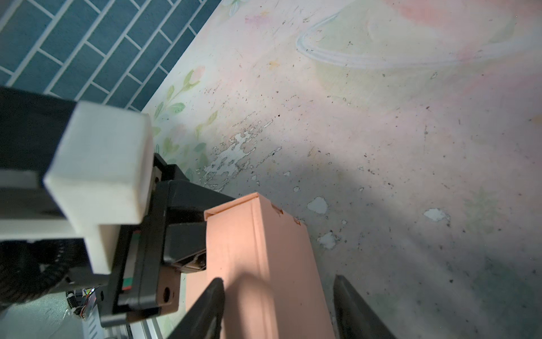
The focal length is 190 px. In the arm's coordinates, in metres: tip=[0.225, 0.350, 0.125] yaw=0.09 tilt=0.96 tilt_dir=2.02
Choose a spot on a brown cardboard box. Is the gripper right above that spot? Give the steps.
Brown cardboard box: pixel (260, 256)
Going straight down, the gripper lands at: (273, 286)
Gap right in the image ~ -0.005 m
Gap up in the image ~ 0.012 m
Image right, in the arm's axes = (cos(yaw), sin(yaw)) = (cos(0.09), sin(0.09)) = (0.996, 0.090)
Image up, in the arm's axes = (-sin(yaw), cos(yaw)) = (-0.090, 0.996)
Move = gap right * image right + gap up * image up = -0.005 * (0.996, 0.090) + 0.012 * (-0.090, 0.996) = (-0.006, 0.012) m
Goal = tip + move = (0.225, 0.350) + (-0.006, 0.012) = (0.219, 0.362) m
Length of the move = sqrt((-0.006)**2 + 0.012**2) = 0.013 m
Lined up (within 0.02 m)? 0.013 < 0.02, so yes
